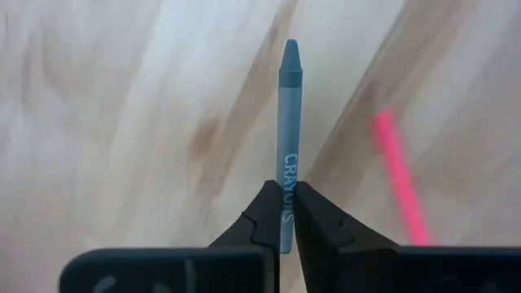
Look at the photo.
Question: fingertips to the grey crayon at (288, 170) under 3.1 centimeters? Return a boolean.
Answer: true

